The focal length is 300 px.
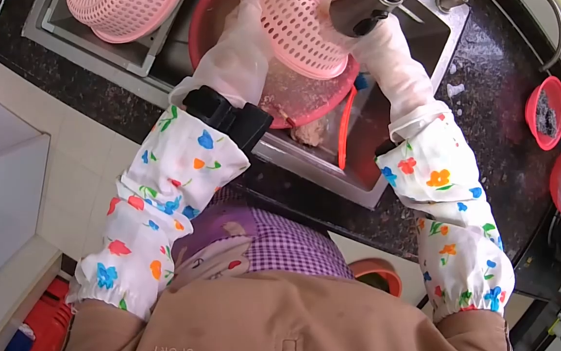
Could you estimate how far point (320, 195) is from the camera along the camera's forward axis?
51.2 centimetres

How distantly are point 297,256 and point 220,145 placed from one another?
0.17m

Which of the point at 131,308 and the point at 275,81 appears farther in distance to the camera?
the point at 275,81

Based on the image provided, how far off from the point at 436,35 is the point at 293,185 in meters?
0.40

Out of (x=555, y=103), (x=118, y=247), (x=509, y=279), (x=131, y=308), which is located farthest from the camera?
(x=555, y=103)

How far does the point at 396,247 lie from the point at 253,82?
0.44 m

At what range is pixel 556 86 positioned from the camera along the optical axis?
1.513 ft

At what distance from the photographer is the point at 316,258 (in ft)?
1.25

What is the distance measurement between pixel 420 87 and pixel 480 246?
19.4 cm

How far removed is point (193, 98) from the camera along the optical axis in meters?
0.31

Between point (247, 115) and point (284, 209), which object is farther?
point (284, 209)

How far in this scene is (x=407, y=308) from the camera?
246mm

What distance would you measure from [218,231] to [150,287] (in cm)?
21.3

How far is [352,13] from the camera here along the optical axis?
245 mm

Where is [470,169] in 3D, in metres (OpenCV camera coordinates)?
(0.227, -0.001, 0.304)

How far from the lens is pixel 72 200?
50.27 inches

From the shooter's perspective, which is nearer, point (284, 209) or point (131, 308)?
point (131, 308)

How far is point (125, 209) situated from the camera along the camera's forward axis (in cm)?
26.3

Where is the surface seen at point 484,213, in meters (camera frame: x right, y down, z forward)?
(0.243, 0.052, 0.295)

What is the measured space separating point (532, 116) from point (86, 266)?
2.592ft

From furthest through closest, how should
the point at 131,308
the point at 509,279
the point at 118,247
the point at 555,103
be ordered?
the point at 555,103 → the point at 509,279 → the point at 118,247 → the point at 131,308

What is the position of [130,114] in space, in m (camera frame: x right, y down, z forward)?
(-0.241, -0.093, 0.426)

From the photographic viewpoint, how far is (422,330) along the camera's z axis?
0.736 ft
